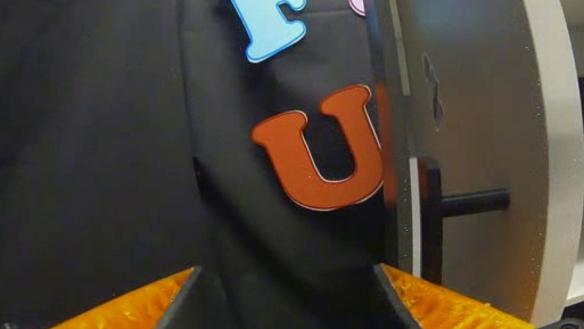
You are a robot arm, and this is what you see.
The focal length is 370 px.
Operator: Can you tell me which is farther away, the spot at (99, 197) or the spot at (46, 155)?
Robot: the spot at (99, 197)
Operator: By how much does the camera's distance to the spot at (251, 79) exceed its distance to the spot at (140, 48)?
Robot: about 16.1 cm
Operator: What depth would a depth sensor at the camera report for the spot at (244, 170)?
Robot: about 97.8 cm
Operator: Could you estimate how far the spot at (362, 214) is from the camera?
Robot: about 95.2 cm
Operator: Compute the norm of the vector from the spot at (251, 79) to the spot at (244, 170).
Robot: about 28.0 cm
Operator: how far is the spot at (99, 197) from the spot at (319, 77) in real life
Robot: about 61.9 cm
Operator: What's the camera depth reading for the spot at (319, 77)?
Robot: about 90.5 cm
